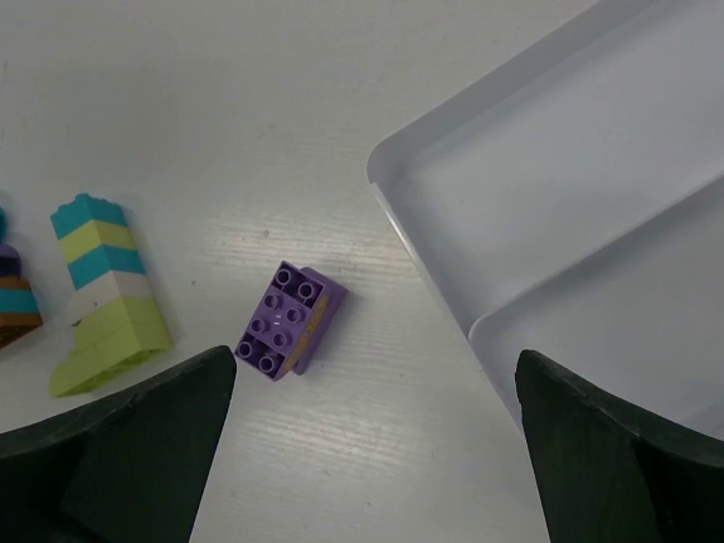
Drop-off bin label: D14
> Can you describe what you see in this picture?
Your two dark gripper fingers are over a pale table with some colourful toy bricks on the left and a white divided tray on the right.
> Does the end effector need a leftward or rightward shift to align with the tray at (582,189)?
Right.
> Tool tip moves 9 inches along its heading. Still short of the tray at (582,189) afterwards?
No.
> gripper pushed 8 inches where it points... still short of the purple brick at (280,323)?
No.
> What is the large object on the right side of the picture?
It is a tray with raised edges and a divider.
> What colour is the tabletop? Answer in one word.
White
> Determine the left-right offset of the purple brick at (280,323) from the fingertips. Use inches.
Left 2.3 inches.
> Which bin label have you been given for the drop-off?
The drop-off bin label is D14.
